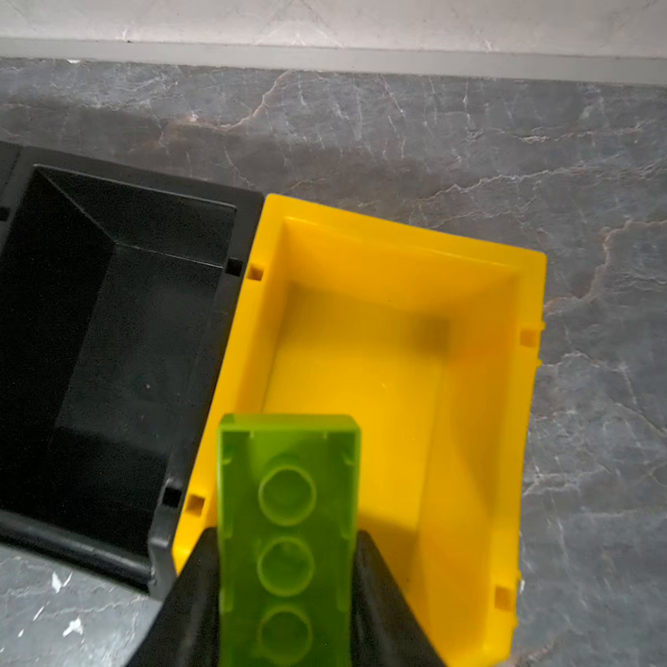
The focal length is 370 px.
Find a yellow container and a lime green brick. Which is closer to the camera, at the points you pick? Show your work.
Yellow container: pixel (388, 327), depth ≈ 22.5 cm
Lime green brick: pixel (265, 612), depth ≈ 7.3 cm
Depths: 7.3 < 22.5
Answer: lime green brick
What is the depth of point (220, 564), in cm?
8.0
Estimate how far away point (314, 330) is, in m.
0.226
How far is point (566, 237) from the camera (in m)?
0.233
